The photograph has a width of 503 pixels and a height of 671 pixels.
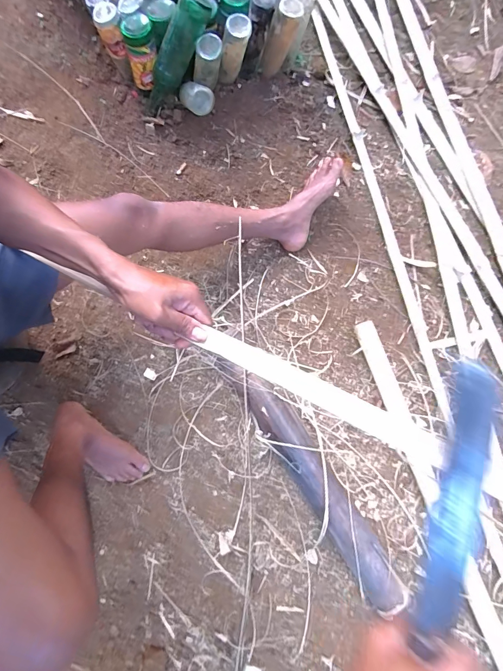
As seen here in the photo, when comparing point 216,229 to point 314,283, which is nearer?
point 216,229

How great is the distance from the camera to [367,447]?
34.72 inches

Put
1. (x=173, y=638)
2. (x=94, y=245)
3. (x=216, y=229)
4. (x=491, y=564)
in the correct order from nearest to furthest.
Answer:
(x=94, y=245)
(x=216, y=229)
(x=173, y=638)
(x=491, y=564)

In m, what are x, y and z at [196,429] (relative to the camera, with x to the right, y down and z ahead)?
(-0.135, 0.205, 0.830)

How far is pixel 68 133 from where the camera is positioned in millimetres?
835

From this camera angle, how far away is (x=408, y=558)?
869mm

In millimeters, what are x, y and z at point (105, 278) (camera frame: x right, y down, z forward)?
(-162, -64, 359)

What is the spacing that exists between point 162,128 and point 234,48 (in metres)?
0.253

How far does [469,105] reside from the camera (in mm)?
1023

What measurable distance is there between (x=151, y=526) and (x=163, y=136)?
0.938 metres

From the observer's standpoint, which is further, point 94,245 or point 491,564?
point 491,564

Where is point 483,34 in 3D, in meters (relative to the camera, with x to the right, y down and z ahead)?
(0.695, -0.922, 1.058)

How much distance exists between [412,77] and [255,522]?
124.8 centimetres

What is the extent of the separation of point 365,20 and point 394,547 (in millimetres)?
1403

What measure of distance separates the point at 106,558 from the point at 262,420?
1.449 ft

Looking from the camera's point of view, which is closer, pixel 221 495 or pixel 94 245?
pixel 94 245

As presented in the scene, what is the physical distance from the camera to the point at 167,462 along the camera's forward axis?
82.8 cm

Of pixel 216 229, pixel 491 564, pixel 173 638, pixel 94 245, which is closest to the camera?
pixel 94 245

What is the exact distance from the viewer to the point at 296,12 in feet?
2.394

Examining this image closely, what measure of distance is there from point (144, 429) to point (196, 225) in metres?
0.479

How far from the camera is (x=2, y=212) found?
0.336m

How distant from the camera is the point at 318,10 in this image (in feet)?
3.003

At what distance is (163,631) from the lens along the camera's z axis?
810 mm
